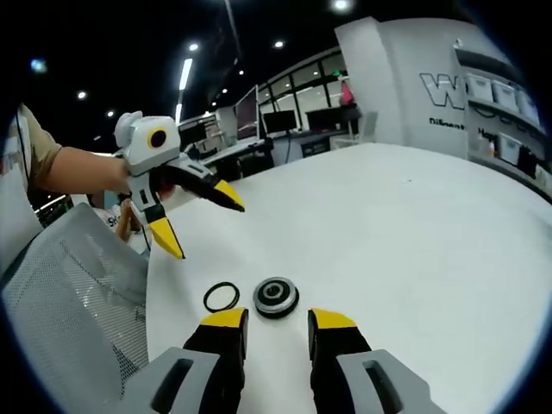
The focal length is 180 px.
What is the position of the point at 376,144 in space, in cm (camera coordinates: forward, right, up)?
(87.6, 56.0, 42.4)

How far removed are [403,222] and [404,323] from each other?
17.5 cm

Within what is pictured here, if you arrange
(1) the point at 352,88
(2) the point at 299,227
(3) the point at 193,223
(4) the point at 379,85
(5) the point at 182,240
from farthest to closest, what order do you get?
(1) the point at 352,88, (4) the point at 379,85, (3) the point at 193,223, (5) the point at 182,240, (2) the point at 299,227

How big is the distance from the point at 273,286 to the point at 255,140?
63.3 centimetres

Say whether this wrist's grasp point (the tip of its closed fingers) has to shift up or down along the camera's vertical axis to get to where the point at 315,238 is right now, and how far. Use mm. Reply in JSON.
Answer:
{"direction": "up", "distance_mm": 33}

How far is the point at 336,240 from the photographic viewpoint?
0.790ft

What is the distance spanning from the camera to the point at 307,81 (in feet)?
9.763

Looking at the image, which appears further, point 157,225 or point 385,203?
point 385,203

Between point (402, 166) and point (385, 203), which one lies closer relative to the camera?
point (385, 203)

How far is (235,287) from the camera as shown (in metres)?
0.199

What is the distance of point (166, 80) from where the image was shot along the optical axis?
6.957 feet

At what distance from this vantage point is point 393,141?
1635 millimetres

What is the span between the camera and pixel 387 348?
0.100 metres

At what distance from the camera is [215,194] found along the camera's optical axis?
0.220 metres

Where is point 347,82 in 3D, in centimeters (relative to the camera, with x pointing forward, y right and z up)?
(178.4, 90.0, 179.3)

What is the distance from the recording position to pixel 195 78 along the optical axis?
8.125 feet

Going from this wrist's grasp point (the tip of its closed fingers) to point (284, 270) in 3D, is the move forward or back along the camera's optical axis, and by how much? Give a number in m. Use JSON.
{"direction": "forward", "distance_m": 0.087}

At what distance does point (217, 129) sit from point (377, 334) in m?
4.869

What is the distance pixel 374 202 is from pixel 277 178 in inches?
12.56

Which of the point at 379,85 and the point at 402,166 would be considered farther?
the point at 379,85

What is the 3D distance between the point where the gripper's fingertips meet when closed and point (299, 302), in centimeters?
5.0

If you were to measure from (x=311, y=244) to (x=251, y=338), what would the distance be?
0.480ft

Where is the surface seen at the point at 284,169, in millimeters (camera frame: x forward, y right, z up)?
(636, 19, 175)

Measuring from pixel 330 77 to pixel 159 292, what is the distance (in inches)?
149.25

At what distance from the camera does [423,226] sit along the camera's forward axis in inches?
8.52

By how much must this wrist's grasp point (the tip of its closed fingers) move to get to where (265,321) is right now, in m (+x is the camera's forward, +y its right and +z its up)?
(0.029, -0.017, -0.036)

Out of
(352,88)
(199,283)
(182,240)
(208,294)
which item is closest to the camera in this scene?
(208,294)
